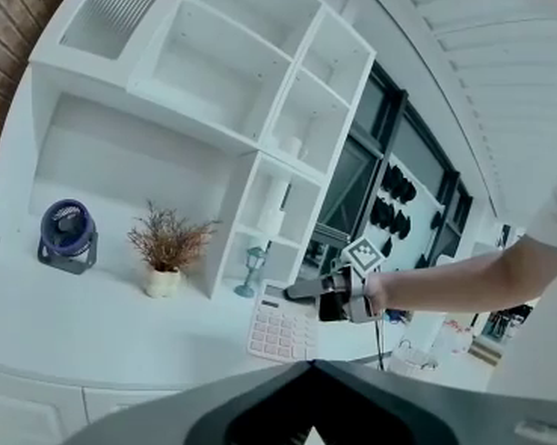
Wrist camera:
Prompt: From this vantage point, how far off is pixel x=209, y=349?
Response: 18.0 in

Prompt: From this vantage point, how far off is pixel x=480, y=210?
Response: 119.2 in

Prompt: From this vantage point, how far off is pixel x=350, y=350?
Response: 67.9 in

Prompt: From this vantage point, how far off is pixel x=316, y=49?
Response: 37.6 in

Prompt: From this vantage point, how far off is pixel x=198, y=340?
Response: 18.9 in

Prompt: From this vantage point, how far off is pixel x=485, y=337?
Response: 123.9 in

